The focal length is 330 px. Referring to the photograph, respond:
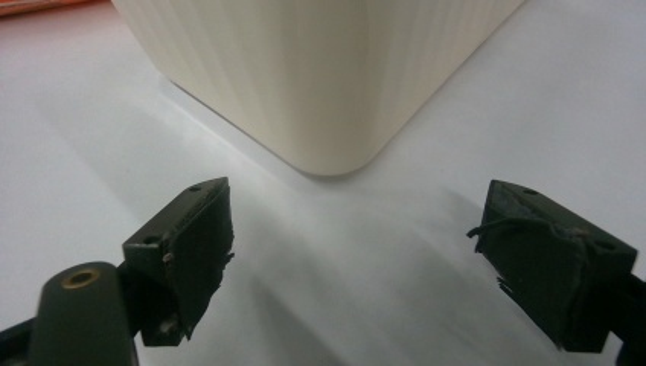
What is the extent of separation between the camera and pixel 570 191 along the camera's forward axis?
146 mm

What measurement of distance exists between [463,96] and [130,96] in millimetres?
192

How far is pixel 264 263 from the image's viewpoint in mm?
134

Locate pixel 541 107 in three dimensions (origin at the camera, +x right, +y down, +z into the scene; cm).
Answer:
(11.7, -4.1, 17.5)

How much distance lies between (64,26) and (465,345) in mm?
320

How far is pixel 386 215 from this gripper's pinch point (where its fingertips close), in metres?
0.037

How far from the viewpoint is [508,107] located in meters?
0.176

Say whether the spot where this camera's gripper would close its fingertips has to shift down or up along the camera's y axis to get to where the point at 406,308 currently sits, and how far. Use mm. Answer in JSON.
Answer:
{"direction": "down", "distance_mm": 38}

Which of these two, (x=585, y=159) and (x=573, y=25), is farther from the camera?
(x=573, y=25)

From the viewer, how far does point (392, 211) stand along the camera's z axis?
144mm

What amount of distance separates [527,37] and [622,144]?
0.090m

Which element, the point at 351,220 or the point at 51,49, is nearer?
the point at 351,220

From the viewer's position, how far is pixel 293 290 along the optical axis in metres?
0.127

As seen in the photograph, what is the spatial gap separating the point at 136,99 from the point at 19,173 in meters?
0.068

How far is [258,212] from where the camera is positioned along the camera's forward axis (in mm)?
147

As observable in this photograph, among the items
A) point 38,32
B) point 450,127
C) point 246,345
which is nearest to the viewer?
point 246,345

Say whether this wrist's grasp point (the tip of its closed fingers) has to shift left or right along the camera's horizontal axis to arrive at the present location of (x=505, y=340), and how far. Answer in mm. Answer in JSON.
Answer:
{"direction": "right", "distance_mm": 55}

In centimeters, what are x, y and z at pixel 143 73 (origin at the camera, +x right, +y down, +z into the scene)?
(-11.1, -6.9, 20.6)

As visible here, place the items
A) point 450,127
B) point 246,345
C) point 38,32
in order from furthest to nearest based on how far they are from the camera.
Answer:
point 38,32
point 450,127
point 246,345

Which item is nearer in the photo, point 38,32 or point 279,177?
point 279,177

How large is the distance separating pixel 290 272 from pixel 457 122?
0.114 m

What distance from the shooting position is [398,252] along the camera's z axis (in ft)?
0.440

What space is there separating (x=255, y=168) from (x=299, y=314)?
72 mm

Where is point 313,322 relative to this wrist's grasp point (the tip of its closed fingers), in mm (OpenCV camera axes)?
(-12, 42, 8)

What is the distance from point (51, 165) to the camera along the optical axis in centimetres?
16.9

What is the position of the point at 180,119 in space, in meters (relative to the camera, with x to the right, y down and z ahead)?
(-0.078, -0.035, 0.182)

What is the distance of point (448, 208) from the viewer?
14.4 centimetres
